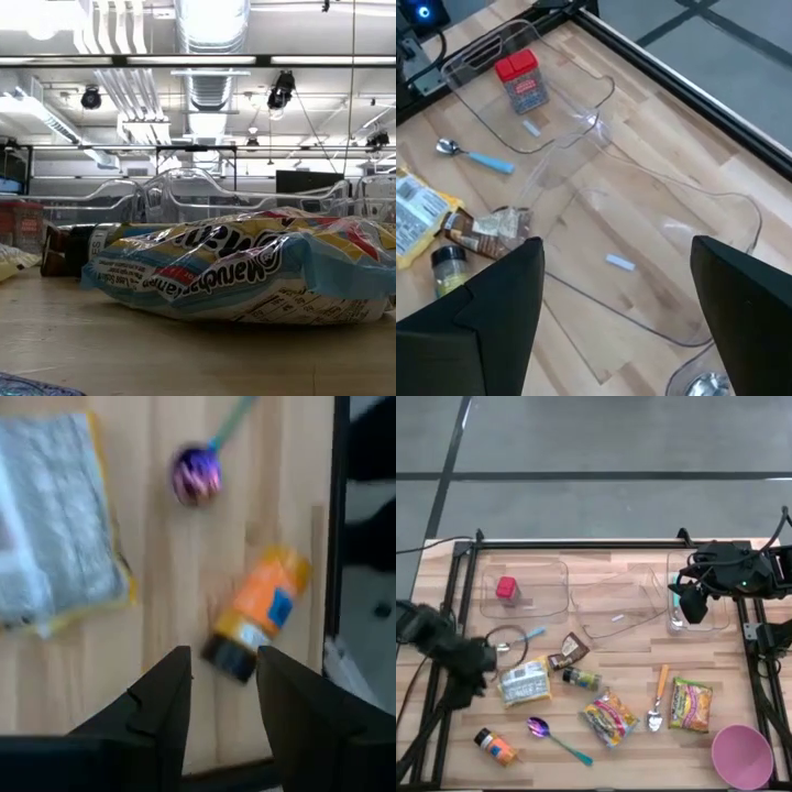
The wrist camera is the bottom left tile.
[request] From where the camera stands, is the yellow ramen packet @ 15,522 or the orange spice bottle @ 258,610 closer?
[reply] The yellow ramen packet is closer.
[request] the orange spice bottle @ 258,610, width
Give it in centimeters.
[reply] It measures about 4.5 cm.
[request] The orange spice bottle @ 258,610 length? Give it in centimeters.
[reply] Around 11.1 cm long.
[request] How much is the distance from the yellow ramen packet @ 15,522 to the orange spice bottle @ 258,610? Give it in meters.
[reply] Straight line: 0.172 m.
